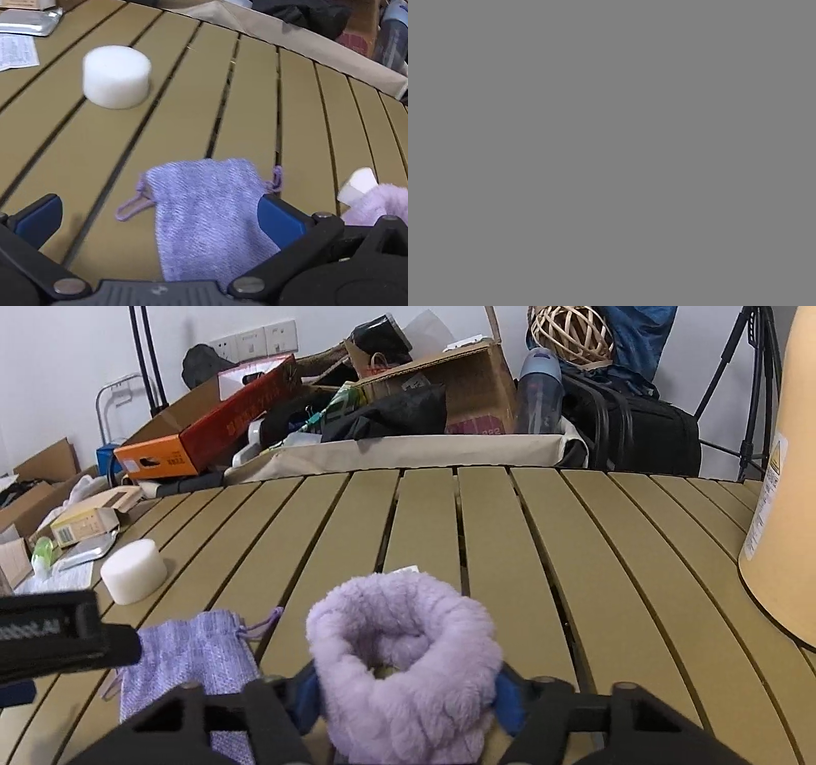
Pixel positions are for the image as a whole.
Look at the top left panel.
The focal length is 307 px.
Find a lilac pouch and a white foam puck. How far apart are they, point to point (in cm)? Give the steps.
Lilac pouch: pixel (204, 212), depth ≈ 18.9 cm
White foam puck: pixel (117, 82), depth ≈ 25.2 cm
Gap in the image plane ≈ 11.1 cm
Depth gap = 25.2 - 18.9 = 6.3 cm
Total distance = √(gap in the image plane² + depth gap²) = √(11.1² + 6.3²) = 12.8 cm
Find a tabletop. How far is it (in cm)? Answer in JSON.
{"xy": [39, 142], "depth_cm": 22.4}
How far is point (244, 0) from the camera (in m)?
0.469
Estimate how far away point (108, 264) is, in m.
0.165
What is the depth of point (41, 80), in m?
0.280
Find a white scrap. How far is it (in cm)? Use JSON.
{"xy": [357, 181], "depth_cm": 21.6}
